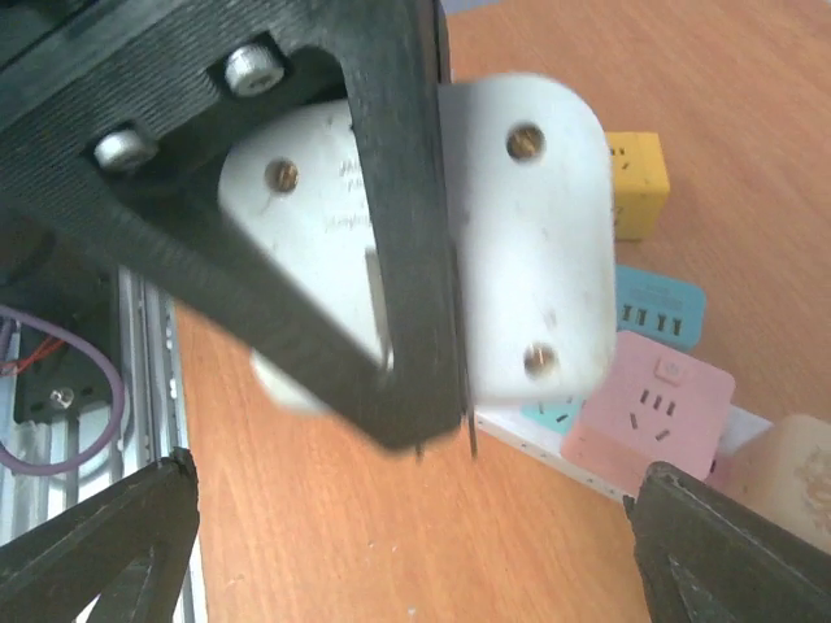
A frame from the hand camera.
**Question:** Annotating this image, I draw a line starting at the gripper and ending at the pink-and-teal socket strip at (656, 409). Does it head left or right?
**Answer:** right

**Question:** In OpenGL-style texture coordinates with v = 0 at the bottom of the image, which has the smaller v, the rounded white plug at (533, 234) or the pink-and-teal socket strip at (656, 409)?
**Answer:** the pink-and-teal socket strip

